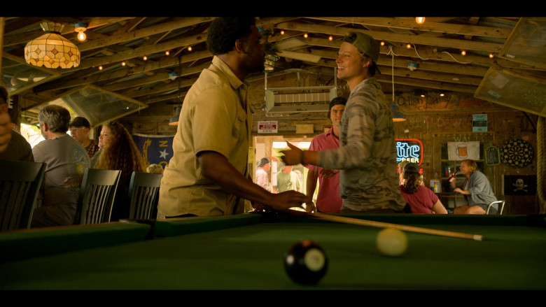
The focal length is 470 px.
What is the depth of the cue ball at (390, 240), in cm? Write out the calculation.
Edge pixels: (375, 242), (408, 242)
Actual size ≈ 9.4 cm
Size in the image = 408 - 375 = 33 px
Distance from the camera = focal length × actual size / size in the image = 470 × 9.4 / 33 = 133.9 cm
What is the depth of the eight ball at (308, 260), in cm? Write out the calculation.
Edge pixels: (306, 239), (306, 285)
Actual size ≈ 9.2 cm
Size in the image = 285 - 239 = 46 px
Distance from the camera = focal length × actual size / size in the image = 470 × 9.2 / 46 = 94.0 cm
